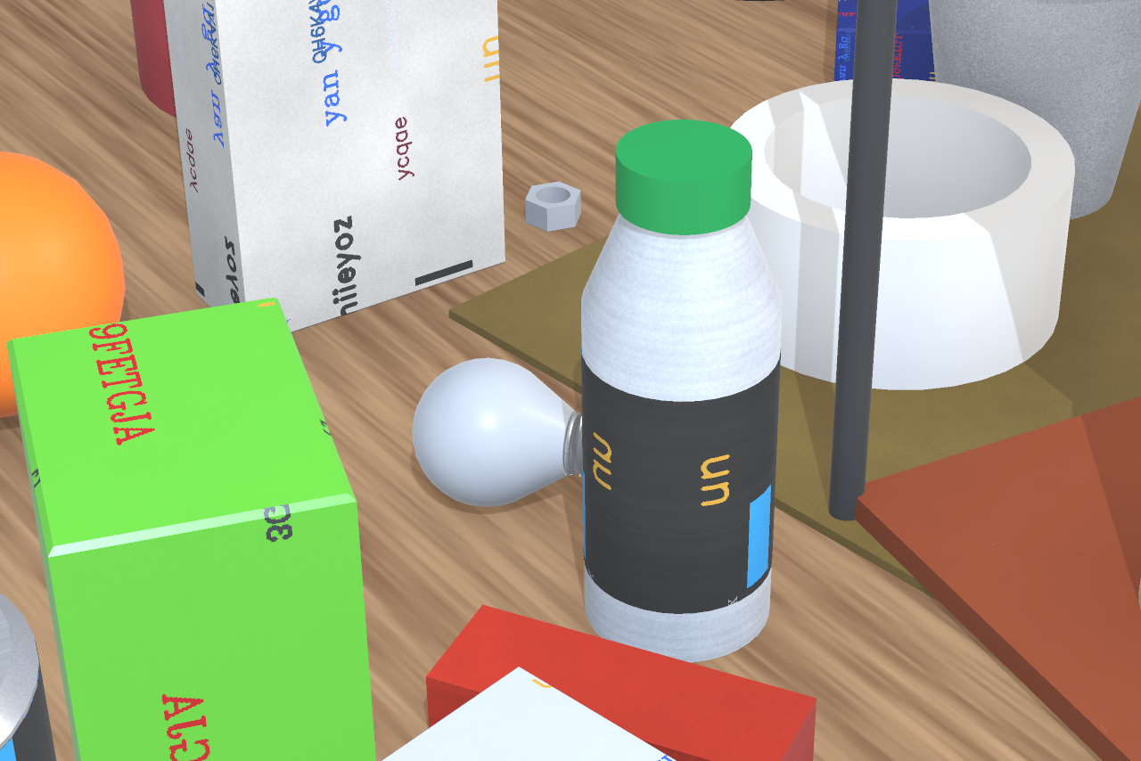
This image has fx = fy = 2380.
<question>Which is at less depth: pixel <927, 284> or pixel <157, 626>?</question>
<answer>That's pixel <157, 626>.</answer>
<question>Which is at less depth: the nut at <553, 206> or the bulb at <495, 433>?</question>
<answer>That's the bulb.</answer>
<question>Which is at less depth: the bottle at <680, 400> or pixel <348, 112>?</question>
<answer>That's the bottle at <680, 400>.</answer>
